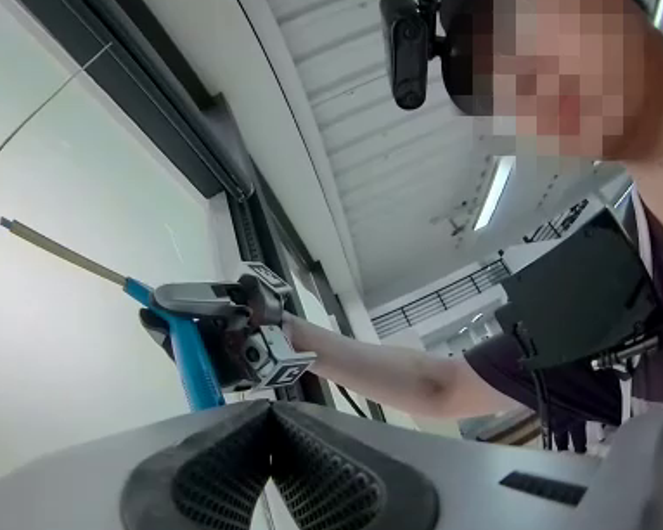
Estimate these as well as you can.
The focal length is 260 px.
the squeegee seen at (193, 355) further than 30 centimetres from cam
No
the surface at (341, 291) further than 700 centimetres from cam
No
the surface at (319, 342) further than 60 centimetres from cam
No
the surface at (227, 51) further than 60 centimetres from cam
Yes
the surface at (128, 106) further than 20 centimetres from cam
Yes
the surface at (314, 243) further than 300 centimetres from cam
No
